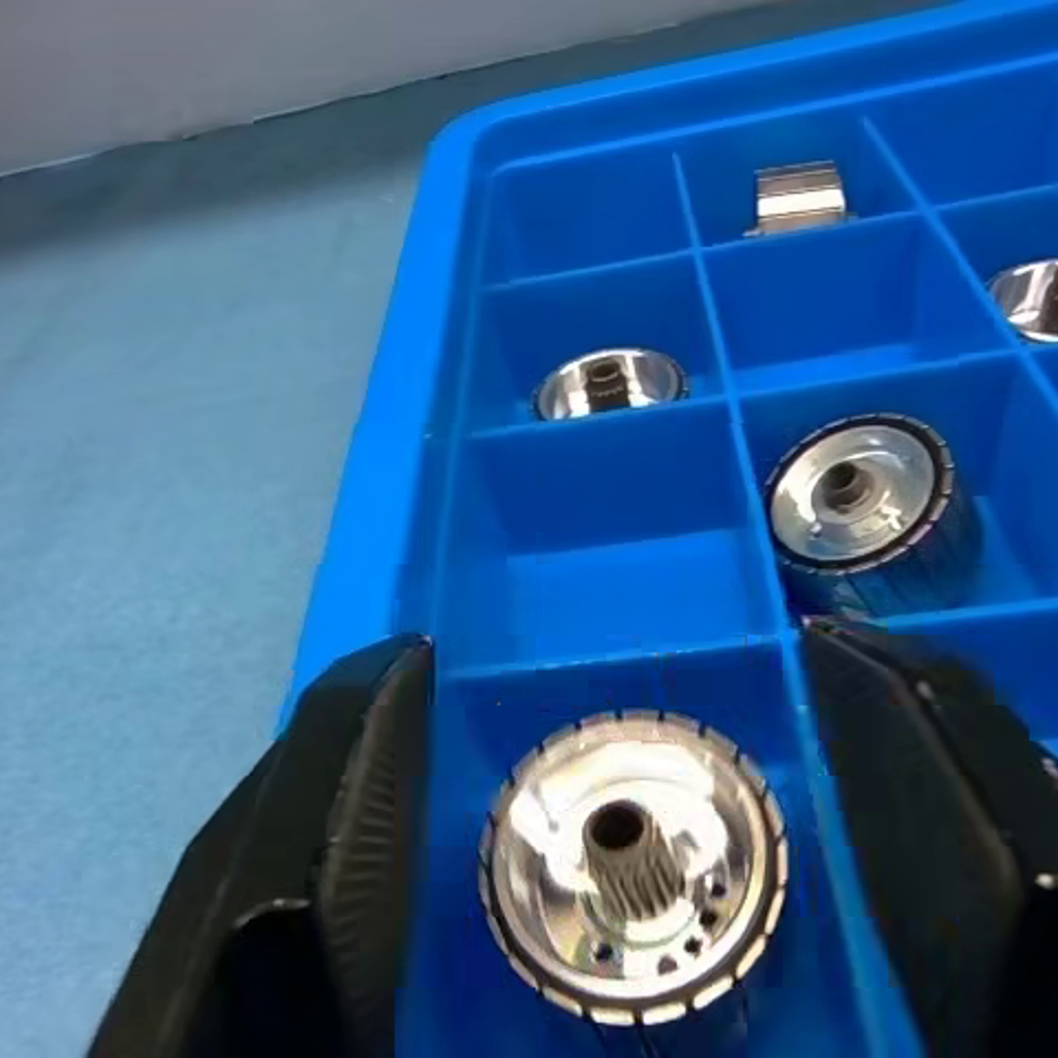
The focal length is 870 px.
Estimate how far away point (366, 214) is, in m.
0.347
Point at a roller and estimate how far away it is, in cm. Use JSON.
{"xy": [633, 876], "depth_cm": 11.1}
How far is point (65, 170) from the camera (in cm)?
45.3
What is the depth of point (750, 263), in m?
0.197
